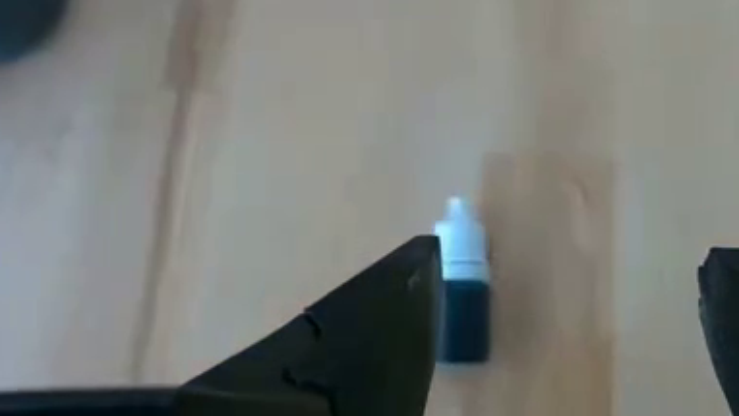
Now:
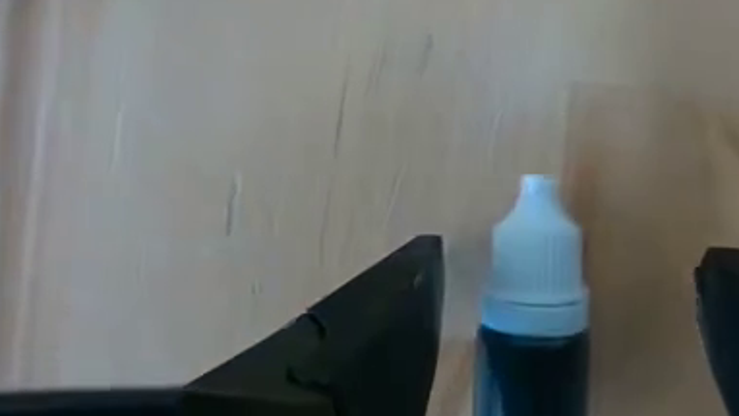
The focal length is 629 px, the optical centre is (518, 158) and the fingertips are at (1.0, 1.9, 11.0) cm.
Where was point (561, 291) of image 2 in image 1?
[472, 255]
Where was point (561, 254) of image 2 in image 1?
[474, 237]
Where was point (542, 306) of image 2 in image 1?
[461, 263]
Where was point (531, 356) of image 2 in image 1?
[463, 294]
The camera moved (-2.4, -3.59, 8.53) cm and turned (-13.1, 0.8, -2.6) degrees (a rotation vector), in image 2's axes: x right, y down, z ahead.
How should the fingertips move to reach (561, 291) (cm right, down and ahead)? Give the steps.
Match in image 1: (472, 255)
Lens distortion: small
With the camera's turn undone = (472, 255) rotated by (13.1, -0.8, 2.6) degrees = (462, 108)
Parallax in y = 108 - 291 = -183 px
Pixels from centre = 108 - 158 = -50 px
Depth = (focal length * move down - pixels from centre * move ahead) / parallax = (629 * (-3.59) - (-50) * 8.53) / (-183) = (-2258.11 - (-426.5)) / (-183) = -1831.61 / (-183) = 10.0 cm
Right of the camera = (x - centre x) * depth / focal length = (561 - 518) * 10.0 / 629 = 0.7 cm
Down from the camera = (y - centre y) * depth / focal length = (291 - 158) * 10.0 / 629 = 2.1 cm
Offset = (right, down, depth) - fingertips = (0.7, 2.1, 10.0) - (1.0, 1.9, 11.0) = (-0.3, 0.2, -1.0) cm
Between the fingers? yes
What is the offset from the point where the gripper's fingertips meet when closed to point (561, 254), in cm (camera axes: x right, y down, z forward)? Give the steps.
Match in image 1: (474, 237)
Lens distortion: small
With the camera's turn undone = (474, 237) rotated by (13.1, -0.8, 2.6) degrees = (465, 90)
Parallax in y = 90 - 254 = -164 px
Pixels from centre = 90 - 158 = -68 px
Depth = (focal length * move down - pixels from centre * move ahead) / parallax = (629 * (-3.59) - (-68) * 8.53) / (-164) = (-2258.11 - (-580.04)) / (-164) = -1678.07 / (-164) = 10.2 cm
Right of the camera = (x - centre x) * depth / focal length = (561 - 518) * 10.2 / 629 = 0.7 cm
Down from the camera = (y - centre y) * depth / focal length = (254 - 158) * 10.2 / 629 = 1.6 cm
Offset = (right, down, depth) - fingertips = (0.7, 1.6, 10.2) - (1.0, 1.9, 11.0) = (-0.3, -0.3, -0.8) cm
Between the fingers? yes
